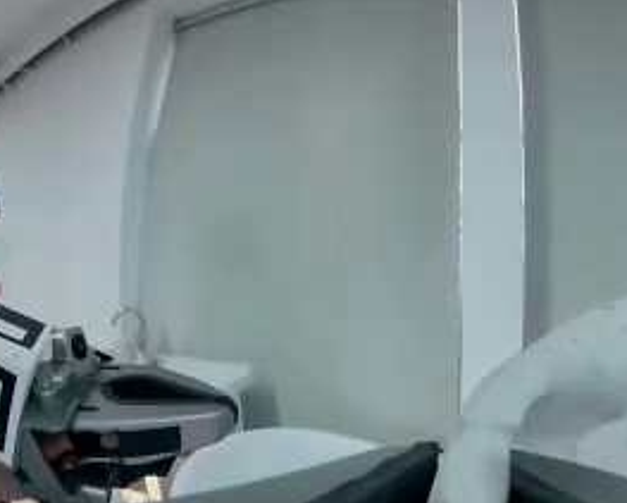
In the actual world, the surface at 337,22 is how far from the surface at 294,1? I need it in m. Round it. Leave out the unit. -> 0.28
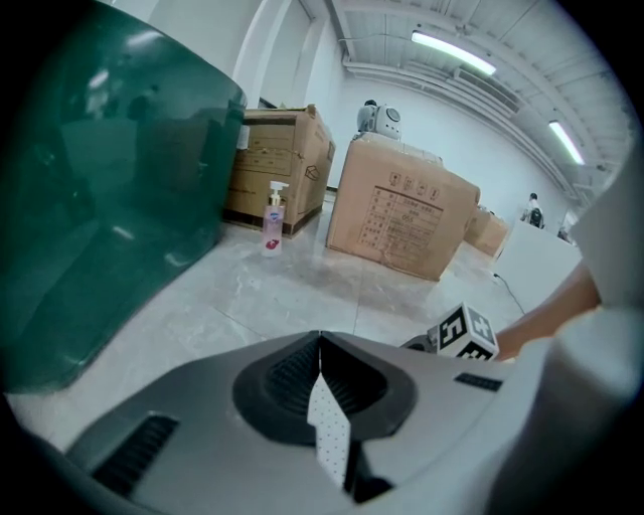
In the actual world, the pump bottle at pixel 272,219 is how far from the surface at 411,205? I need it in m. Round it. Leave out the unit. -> 0.48
